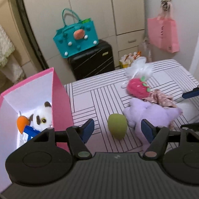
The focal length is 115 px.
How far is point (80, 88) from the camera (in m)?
0.340
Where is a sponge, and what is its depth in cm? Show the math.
Pixel: (117, 125)
Edges: (107, 126), (127, 126)
Apparent size = 127 − 107 = 20 px
Real size ≈ 4.0 cm
Distance = focal length × real size ÷ apparent size = 115 × 4.0 ÷ 20 = 23.0 cm
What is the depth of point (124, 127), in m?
0.215
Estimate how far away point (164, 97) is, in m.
0.236
